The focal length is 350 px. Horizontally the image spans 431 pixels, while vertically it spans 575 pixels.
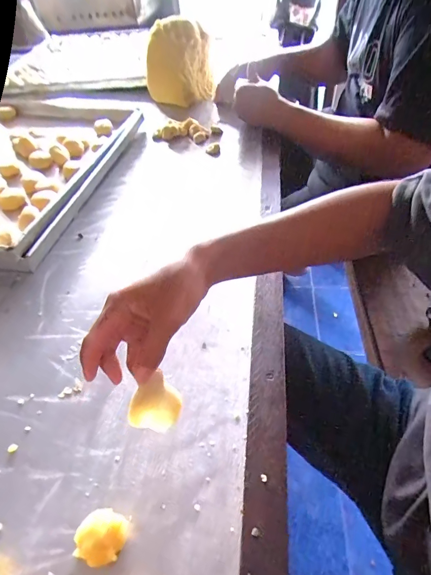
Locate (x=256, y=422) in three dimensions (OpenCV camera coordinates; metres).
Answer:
(0.038, 0.125, 0.328)

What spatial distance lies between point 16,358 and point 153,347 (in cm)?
22.0

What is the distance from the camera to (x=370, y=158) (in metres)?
0.722

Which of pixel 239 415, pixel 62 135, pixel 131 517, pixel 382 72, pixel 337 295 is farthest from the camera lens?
pixel 337 295

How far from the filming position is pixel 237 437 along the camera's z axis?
0.327m

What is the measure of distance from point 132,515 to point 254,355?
182 mm

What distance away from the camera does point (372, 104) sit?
746 mm

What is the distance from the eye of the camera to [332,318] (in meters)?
1.309

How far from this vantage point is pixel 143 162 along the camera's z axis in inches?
27.73

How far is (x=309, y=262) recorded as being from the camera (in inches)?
14.54

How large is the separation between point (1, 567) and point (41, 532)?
1.31 inches

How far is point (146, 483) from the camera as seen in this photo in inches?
12.11

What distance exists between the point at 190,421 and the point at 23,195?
1.543ft

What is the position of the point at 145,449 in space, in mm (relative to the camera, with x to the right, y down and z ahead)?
(-64, 149, 326)

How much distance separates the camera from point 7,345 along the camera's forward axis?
417mm

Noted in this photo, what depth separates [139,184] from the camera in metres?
0.662

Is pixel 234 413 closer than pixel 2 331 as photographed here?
Yes

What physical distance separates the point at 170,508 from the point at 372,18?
78.3 centimetres

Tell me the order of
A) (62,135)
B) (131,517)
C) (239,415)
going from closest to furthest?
(131,517) → (239,415) → (62,135)

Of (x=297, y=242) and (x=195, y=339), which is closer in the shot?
(x=297, y=242)

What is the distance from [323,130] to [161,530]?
69.3 centimetres

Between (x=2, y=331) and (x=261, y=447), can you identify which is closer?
(x=261, y=447)

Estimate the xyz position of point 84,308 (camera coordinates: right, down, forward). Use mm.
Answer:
(-166, 26, 446)
